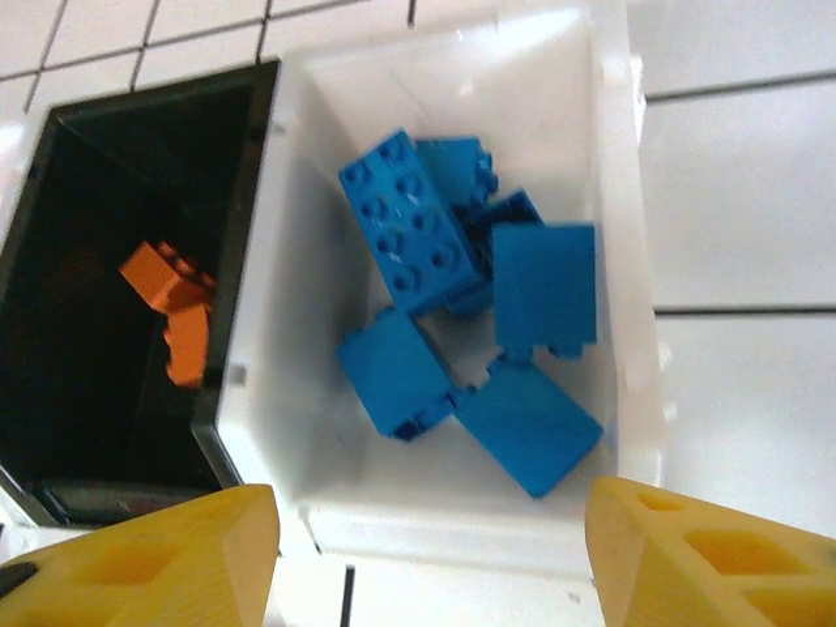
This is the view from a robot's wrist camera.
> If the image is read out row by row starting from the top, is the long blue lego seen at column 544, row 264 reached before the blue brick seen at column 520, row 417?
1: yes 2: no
1
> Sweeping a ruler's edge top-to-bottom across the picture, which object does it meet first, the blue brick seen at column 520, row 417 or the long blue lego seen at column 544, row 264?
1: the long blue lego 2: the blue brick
1
